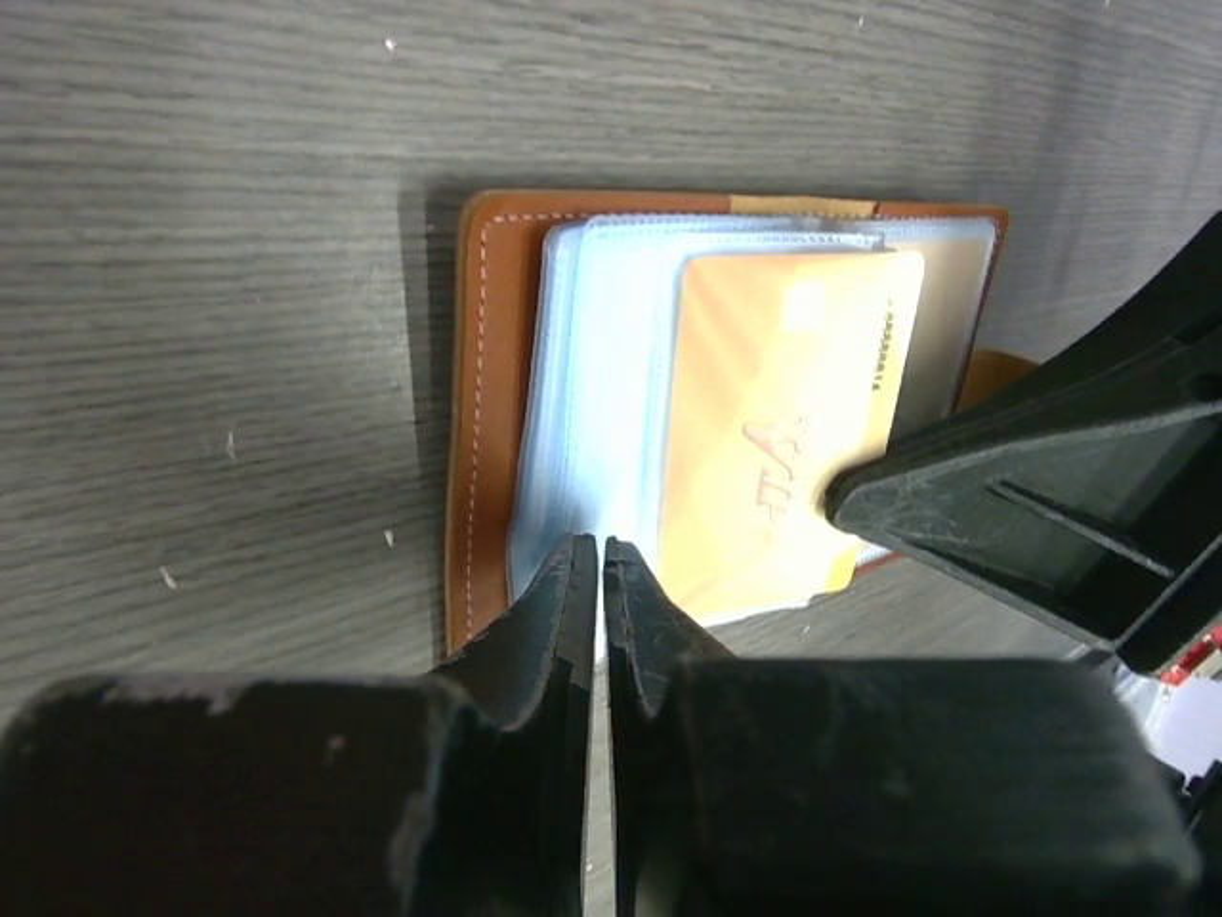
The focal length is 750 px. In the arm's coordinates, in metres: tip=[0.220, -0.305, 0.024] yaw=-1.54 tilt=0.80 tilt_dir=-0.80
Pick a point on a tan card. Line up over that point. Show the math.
Tan card: at (791, 348)
Going straight down, the gripper lands at: (565, 535)
Offset right in the picture ≈ 0.043 m
Offset up in the picture ≈ 0.038 m
Picture right, in the arm's axes = (cos(yaw), sin(yaw)) = (cos(-1.54), sin(-1.54)) = (0.031, -1.000)
Picture up, in the arm's axes = (-sin(yaw), cos(yaw)) = (1.000, 0.031)
Move = offset right · picture right + offset up · picture up = 0.043 · (0.031, -1.000) + 0.038 · (1.000, 0.031) = (0.039, -0.042) m
New position = tip + move = (0.220, -0.305) + (0.039, -0.042) = (0.259, -0.347) m
Length of the move = √(0.039² + (-0.042)²) = 0.057 m
Lined up to begin with (within 0.02 m)? 0.057 ≥ 0.02, so no
